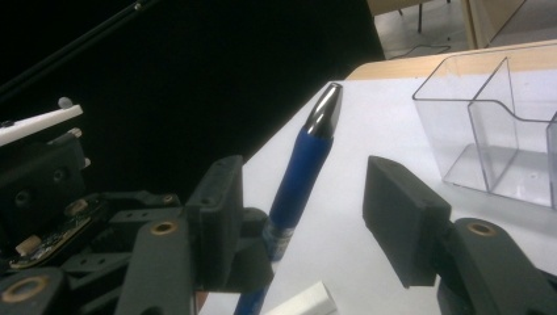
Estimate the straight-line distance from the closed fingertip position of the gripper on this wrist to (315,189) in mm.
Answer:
261

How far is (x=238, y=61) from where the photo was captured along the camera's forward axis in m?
1.16

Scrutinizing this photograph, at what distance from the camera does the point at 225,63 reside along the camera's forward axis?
1.13 m

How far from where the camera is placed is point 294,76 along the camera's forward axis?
1.31m

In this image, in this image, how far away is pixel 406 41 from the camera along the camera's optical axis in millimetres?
2112

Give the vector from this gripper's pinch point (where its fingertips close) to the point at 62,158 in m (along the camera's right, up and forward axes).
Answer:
(-0.124, 0.006, 0.039)

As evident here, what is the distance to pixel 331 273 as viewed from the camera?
0.27 m

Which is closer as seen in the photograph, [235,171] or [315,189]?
[235,171]

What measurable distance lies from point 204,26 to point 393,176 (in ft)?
3.79

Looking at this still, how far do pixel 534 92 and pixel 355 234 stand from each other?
0.610 feet

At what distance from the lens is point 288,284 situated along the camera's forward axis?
11.17 inches

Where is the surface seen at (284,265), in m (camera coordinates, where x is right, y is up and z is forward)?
(0.007, -0.116, 0.304)

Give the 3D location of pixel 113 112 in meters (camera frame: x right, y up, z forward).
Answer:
(-0.566, 0.156, 0.977)

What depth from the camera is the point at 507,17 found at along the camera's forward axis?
1621mm

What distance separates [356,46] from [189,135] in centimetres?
87.8

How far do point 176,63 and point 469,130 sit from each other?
3.389ft

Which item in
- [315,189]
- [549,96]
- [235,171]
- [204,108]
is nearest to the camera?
[235,171]

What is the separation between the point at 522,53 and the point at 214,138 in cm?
105.7

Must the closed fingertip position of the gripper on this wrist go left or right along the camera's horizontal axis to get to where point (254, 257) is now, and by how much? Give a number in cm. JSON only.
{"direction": "left", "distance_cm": 1.8}

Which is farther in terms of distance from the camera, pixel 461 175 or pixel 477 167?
pixel 461 175

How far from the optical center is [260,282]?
0.12 meters

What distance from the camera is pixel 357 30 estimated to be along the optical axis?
1334 millimetres

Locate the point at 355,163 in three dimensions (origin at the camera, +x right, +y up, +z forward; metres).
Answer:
(0.099, -0.008, 0.366)

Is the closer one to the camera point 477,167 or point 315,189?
point 477,167

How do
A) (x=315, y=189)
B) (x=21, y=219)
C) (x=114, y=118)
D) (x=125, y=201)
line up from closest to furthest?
1. (x=21, y=219)
2. (x=125, y=201)
3. (x=315, y=189)
4. (x=114, y=118)

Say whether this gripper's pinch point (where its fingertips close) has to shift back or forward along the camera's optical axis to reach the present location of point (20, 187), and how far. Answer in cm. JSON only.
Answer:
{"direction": "forward", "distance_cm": 1.8}

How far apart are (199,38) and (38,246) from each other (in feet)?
3.52
